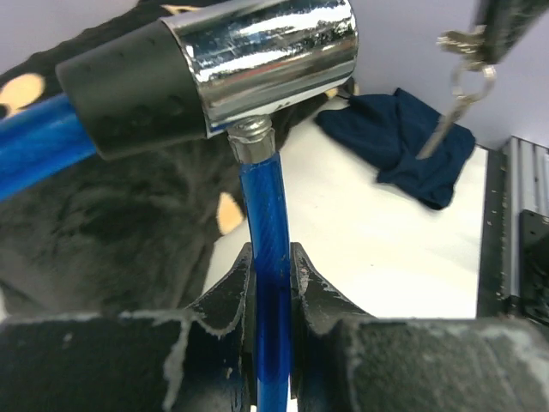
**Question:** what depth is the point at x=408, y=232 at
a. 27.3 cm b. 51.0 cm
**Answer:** b.

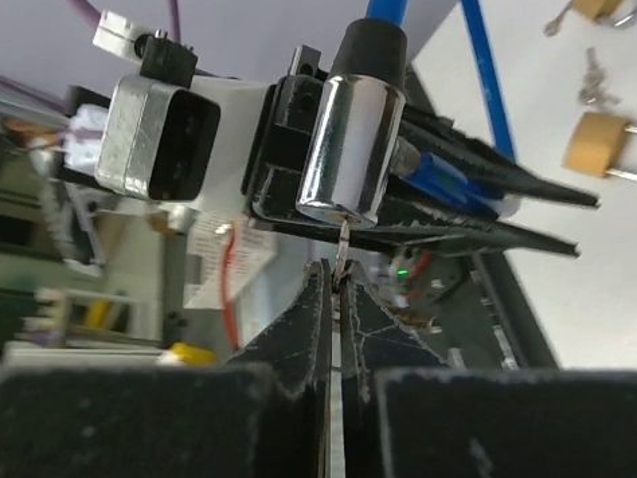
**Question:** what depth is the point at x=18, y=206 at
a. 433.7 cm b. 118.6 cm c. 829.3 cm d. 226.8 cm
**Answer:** a.

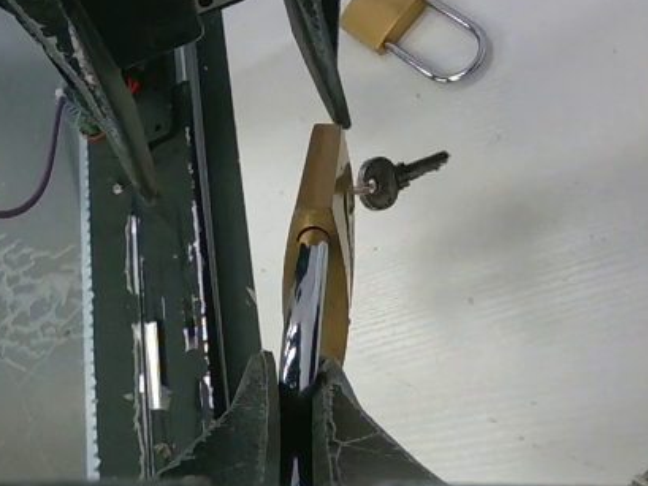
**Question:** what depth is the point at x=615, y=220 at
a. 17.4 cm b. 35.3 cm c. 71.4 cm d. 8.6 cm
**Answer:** b.

